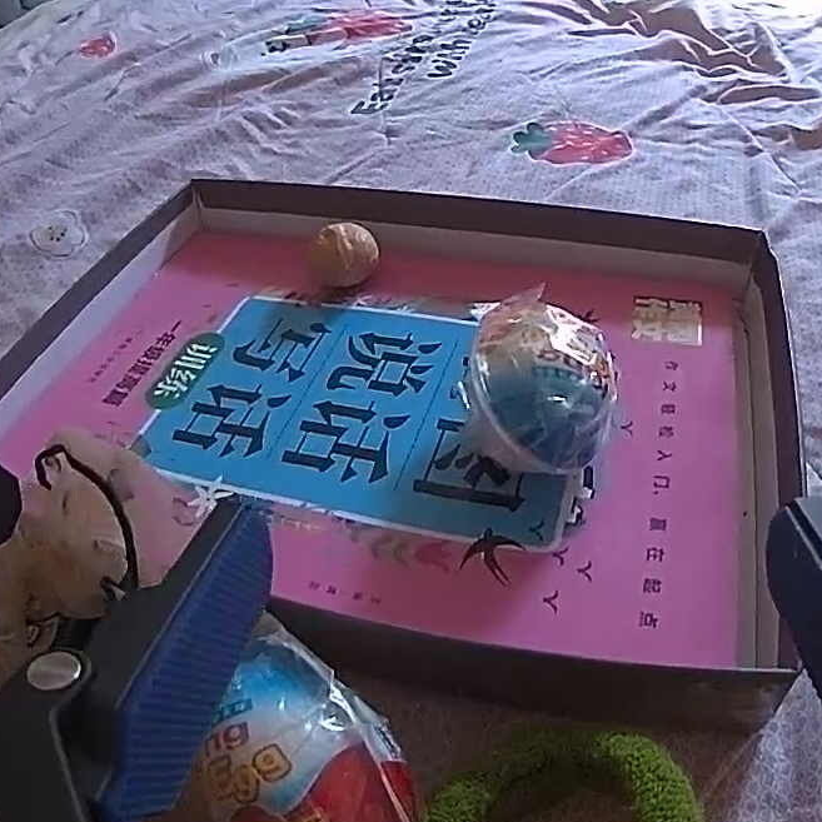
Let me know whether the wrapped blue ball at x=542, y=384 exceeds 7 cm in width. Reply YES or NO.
NO.
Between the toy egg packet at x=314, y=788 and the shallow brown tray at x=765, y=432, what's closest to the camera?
The toy egg packet.
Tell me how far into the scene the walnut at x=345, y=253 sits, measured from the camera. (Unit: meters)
0.34 m.
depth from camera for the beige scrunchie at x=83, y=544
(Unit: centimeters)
17 cm.
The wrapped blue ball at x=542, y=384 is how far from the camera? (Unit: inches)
9 in.
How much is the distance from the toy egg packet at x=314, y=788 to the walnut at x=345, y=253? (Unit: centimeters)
25 cm.
